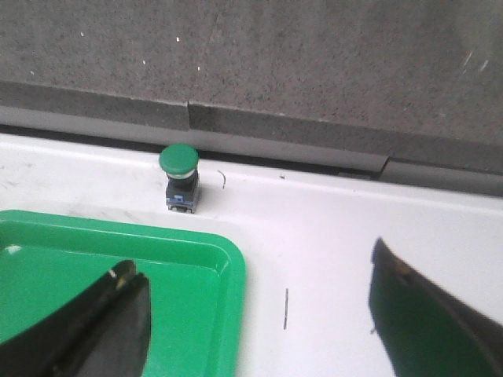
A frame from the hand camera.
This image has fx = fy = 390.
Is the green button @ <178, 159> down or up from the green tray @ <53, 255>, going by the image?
up
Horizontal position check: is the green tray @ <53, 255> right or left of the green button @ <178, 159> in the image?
left
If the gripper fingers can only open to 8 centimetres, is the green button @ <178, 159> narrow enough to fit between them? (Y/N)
Y
